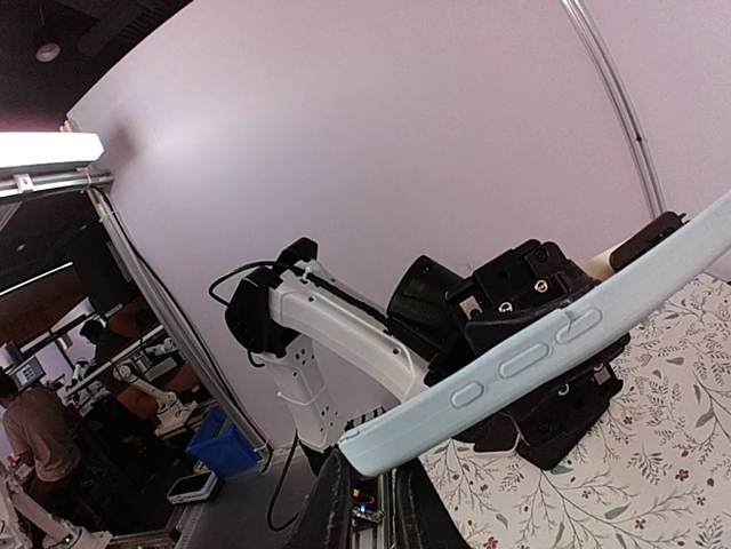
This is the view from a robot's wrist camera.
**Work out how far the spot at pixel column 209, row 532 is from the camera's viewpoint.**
~64.0 centimeters.

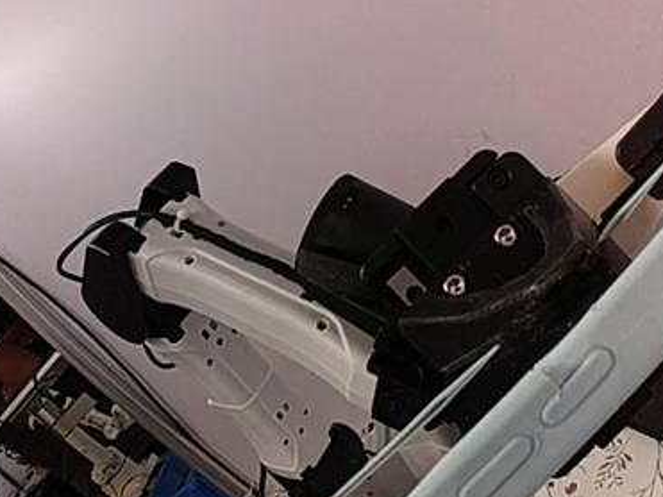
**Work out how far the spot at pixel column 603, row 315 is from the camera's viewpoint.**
~6.9 centimeters.

